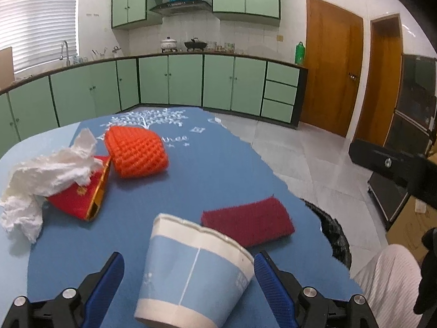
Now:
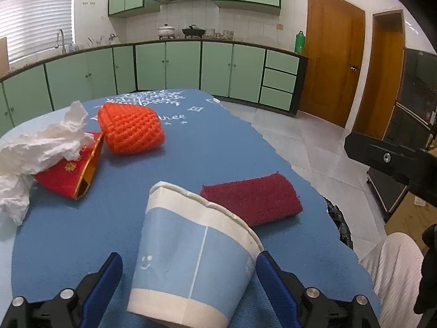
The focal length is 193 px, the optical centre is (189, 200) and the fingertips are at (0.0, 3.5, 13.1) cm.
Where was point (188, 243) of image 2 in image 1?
[182, 263]
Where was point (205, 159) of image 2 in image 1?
[206, 184]
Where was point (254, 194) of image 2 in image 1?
[249, 218]
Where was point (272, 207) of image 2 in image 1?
[265, 229]
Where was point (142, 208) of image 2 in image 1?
[148, 232]
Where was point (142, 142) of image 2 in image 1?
[148, 167]
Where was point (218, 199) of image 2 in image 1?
[216, 223]
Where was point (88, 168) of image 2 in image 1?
[98, 192]
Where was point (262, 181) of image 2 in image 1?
[258, 206]
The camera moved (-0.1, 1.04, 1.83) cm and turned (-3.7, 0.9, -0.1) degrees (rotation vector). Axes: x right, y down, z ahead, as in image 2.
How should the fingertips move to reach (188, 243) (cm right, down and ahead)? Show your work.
Match in image 1: (182, 263)
Lens distortion: small
With the camera's turn undone = (182, 263) rotated by (3.7, -0.9, 0.1) degrees = (179, 249)
Parallax in x = 179 - 188 = -9 px, too small to triangulate
Depth ≈ 9.4 cm
Right of the camera = (x - centre x) · depth / focal length = (188 - 189) · 9.4 / 193 = 0.0 cm
Down from the camera = (y - centre y) · depth / focal length = (243 - 200) · 9.4 / 193 = 2.1 cm
From the fingertips = (right, down, depth) - fingertips = (0.0, 2.1, 9.4) - (0.0, 3.5, 13.1) = (0.0, -1.4, -3.7) cm
If I closed now, would that point be between the fingertips? no
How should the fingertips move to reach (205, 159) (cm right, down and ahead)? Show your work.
Match in image 1: (206, 184)
Lens distortion: too large to triangulate
Depth ≈ 21.1 cm
Right of the camera = (x - centre x) · depth / focal length = (205 - 189) · 21.1 / 193 = 1.7 cm
Down from the camera = (y - centre y) · depth / focal length = (159 - 200) · 21.1 / 193 = -4.5 cm
From the fingertips = (right, down, depth) - fingertips = (1.7, -4.5, 21.1) - (0.0, 3.5, 13.1) = (1.7, -8.0, 8.0) cm
If I closed now, would that point be between the fingertips? no
